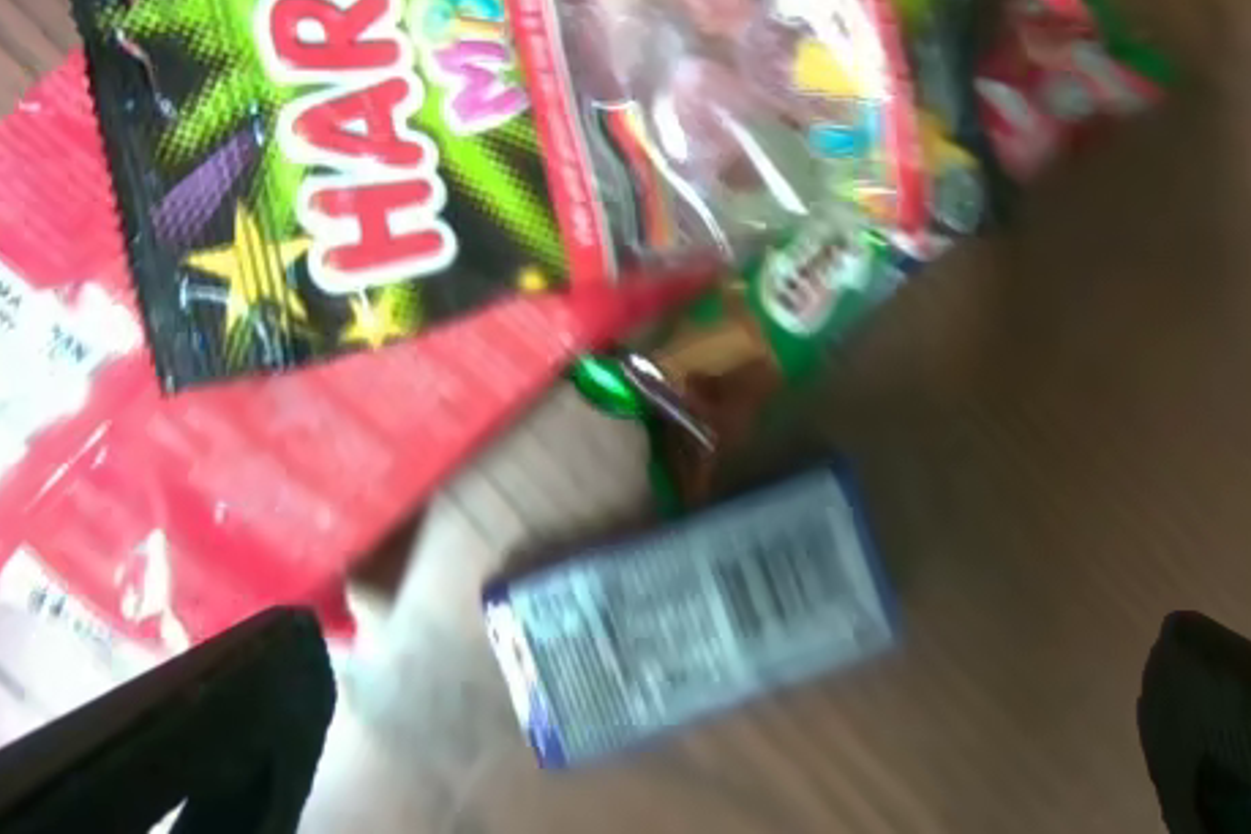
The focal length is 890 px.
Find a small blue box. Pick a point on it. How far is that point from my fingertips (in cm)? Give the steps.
Where the fingertips would meet: pixel (719, 657), depth ≈ 9.5 cm
Small blue box: pixel (699, 644), depth ≈ 17.2 cm
Forward = object depth - fingertip depth = 17.2 - 9.5 = 7.7 cm
Right of the fingertips ≈ -0.5 cm
Down from the fingertips ≈ 2.5 cm
Straight-line distance = sqrt(forward^2 + right^2 + down^2) = sqrt(7.7^2 + (-0.5)^2 + 2.5^2) = 8.1 cm
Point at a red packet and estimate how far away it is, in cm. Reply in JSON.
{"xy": [14, 399], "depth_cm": 13.5}
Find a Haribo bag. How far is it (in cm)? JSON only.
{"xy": [505, 74], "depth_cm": 15.4}
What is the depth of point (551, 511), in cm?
19.0
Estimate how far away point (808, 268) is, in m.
0.174
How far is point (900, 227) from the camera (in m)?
0.170
